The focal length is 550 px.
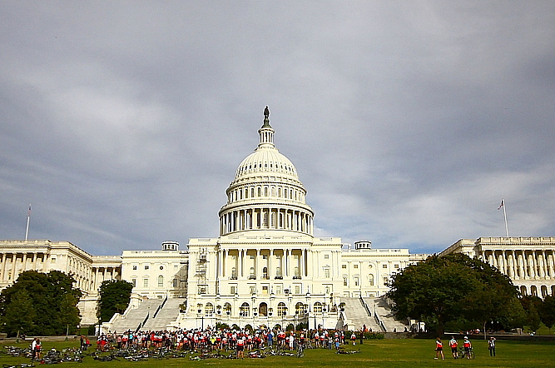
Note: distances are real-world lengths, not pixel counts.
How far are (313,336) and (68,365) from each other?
28357 mm

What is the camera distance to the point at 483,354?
39.9 meters

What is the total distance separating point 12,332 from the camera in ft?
219

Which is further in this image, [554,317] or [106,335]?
[106,335]

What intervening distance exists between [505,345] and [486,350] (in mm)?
7851

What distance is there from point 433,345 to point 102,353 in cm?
2960

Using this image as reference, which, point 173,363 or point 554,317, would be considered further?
point 554,317

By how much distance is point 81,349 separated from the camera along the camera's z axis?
142 ft

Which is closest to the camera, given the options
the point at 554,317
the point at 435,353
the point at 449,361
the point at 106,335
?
the point at 449,361

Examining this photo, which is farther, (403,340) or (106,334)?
(106,334)

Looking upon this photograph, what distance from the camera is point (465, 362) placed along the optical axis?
107 ft

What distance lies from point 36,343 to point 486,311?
46.8 meters

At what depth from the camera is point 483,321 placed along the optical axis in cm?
6269

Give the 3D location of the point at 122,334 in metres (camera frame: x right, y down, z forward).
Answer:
(-20.21, 19.62, 72.32)

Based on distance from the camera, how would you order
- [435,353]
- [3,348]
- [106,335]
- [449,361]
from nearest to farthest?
[449,361] < [435,353] < [3,348] < [106,335]

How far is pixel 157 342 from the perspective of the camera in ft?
160

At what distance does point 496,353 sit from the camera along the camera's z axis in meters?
40.1

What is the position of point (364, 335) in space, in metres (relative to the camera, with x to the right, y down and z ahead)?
(10.17, 17.83, 64.87)

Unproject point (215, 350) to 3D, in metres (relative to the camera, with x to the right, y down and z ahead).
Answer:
(-5.28, 14.13, 46.88)

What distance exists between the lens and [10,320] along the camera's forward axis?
64619 mm

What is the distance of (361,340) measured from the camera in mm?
55431

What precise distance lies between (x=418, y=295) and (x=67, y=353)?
142 ft

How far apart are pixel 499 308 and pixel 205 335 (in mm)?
33402
